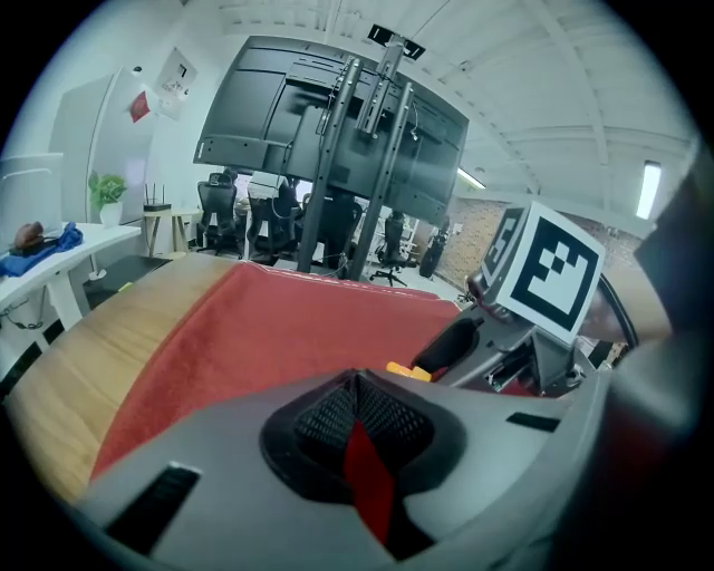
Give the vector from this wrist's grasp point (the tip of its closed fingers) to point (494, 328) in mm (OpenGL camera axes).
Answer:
(106, 15, -3)

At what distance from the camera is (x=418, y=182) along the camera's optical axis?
71.5 cm

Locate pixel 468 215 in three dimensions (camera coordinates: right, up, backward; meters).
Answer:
(3.346, 1.976, -4.309)

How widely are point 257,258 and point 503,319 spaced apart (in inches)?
100.61

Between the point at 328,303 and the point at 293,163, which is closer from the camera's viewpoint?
the point at 328,303

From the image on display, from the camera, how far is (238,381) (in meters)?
0.136

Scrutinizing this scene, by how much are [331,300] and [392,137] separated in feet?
2.032

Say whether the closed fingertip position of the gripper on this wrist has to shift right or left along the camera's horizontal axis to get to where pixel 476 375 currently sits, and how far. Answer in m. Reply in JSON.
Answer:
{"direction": "right", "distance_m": 0.079}

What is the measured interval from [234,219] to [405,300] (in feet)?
8.481

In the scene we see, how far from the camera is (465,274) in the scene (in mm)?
4198

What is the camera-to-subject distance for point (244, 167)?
1.688 feet

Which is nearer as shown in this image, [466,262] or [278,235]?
[278,235]

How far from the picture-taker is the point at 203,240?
86.07 inches

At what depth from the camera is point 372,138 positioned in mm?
567

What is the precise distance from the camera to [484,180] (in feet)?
11.328

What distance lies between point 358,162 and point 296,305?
0.614 meters

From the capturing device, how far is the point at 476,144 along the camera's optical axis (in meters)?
2.285

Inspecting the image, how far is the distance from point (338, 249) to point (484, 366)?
4.579 ft

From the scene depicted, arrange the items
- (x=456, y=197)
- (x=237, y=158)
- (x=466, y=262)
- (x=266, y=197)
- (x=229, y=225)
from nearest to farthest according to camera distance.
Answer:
(x=237, y=158)
(x=266, y=197)
(x=229, y=225)
(x=466, y=262)
(x=456, y=197)

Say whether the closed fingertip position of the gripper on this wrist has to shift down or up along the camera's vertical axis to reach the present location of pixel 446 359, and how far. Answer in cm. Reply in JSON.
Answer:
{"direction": "down", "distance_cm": 4.4}

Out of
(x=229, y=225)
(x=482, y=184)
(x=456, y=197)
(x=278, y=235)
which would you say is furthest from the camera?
(x=456, y=197)

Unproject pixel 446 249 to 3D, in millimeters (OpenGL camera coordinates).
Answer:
(2910, 1044, -4972)

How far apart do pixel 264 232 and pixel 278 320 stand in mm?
1764

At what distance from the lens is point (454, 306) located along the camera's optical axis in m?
0.510

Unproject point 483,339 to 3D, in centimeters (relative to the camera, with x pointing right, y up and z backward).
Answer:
(10.5, -4.8, -11.5)

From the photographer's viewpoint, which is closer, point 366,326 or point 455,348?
point 455,348

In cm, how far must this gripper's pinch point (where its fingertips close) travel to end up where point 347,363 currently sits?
11.9
